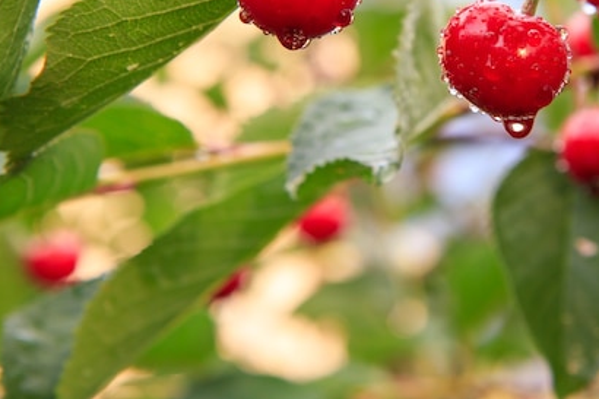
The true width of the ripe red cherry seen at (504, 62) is 0.019 metres.
